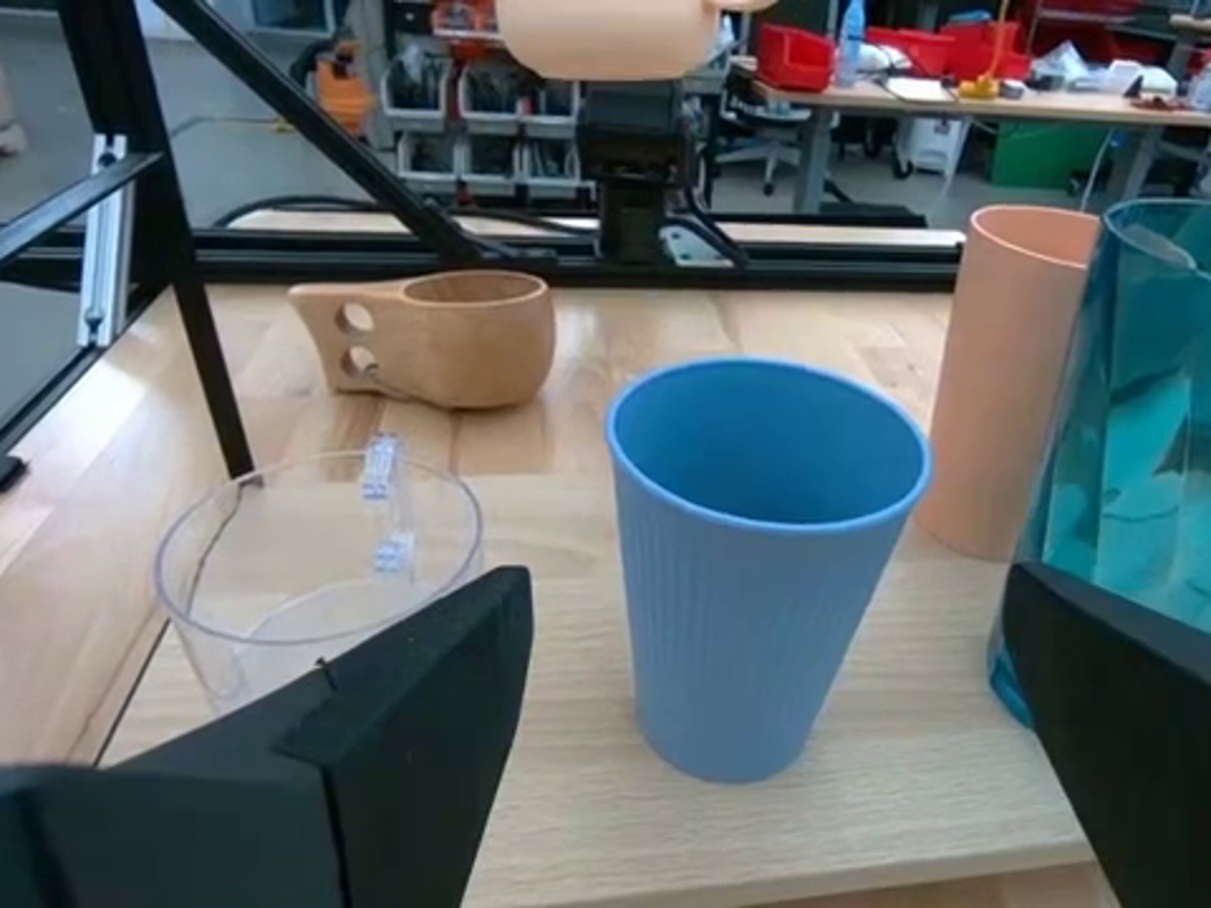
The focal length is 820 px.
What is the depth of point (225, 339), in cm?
55.0
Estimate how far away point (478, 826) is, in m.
0.088
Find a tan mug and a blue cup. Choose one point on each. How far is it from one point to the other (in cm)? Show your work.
Tan mug: pixel (440, 339), depth: about 45.9 cm
Blue cup: pixel (770, 457), depth: about 24.9 cm
Gap across the image: about 17.8 cm
Depth gap = 45.9 - 24.9 = 21.0 cm
Straight-line distance = sqrt(gap across the image^2 + depth gap^2) = sqrt(17.8^2 + 21.0^2) = 27.5 cm
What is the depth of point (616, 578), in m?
0.315
